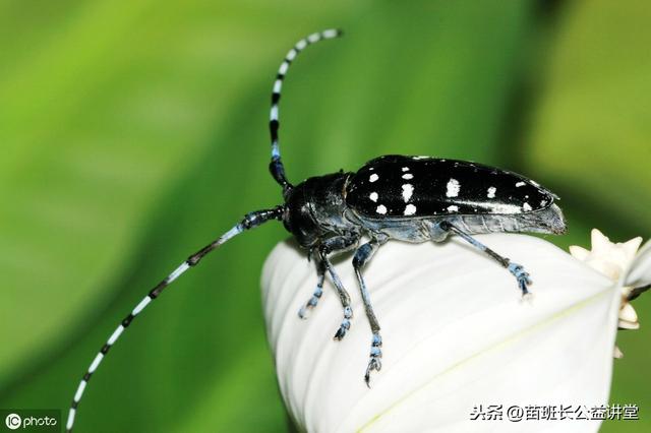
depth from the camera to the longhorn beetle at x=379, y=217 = 12.3 cm.
